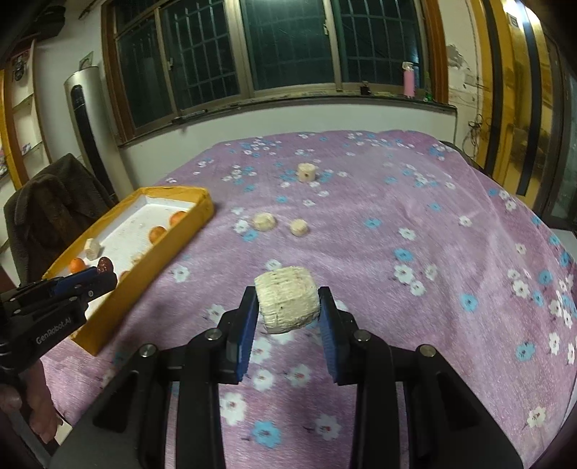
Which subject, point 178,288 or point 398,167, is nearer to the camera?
point 178,288

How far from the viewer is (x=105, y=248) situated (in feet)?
1.032

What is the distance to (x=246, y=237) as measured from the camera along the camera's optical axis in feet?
0.969

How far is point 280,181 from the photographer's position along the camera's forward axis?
419 millimetres

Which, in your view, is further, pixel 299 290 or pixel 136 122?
pixel 136 122

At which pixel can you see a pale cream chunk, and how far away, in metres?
[287,303], 0.099 metres

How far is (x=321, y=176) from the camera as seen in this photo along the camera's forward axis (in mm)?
411

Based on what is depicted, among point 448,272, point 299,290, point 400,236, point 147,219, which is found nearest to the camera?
point 299,290

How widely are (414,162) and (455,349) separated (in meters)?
0.407

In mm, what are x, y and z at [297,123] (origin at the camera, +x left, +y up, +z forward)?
(-69, 705, 1239)

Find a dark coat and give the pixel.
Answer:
(47, 202)

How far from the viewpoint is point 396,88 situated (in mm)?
1011

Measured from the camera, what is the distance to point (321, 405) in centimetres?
12.4

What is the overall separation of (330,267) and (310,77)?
140.1 cm

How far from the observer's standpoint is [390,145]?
518 millimetres

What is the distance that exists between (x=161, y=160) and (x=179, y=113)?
0.427m

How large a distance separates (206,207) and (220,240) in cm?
7.5

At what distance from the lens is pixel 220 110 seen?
1.259 m

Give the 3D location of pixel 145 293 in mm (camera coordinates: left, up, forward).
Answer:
(175, -69, 230)
